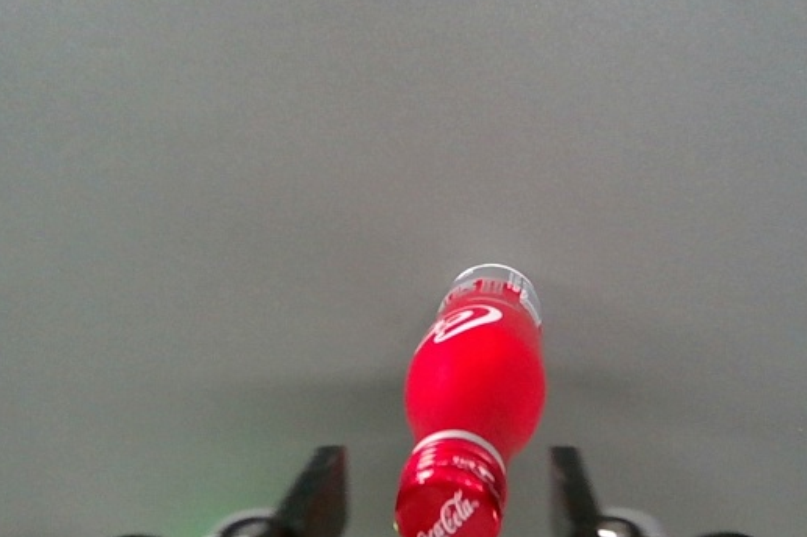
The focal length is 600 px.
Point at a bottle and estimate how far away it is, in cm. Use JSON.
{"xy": [475, 391], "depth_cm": 20.2}
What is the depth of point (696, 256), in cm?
31.9
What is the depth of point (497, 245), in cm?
32.2
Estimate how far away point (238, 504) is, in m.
0.36
